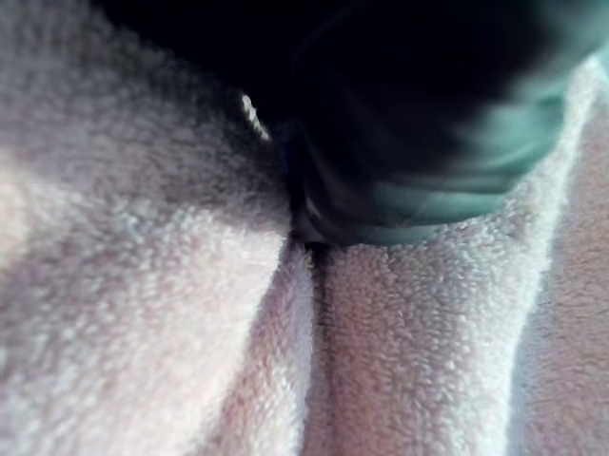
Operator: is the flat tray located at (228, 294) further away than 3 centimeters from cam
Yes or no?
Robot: I don't see a flat tray.
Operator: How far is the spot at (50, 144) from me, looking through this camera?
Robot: 4.9 centimeters
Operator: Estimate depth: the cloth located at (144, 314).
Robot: 7.2 centimeters
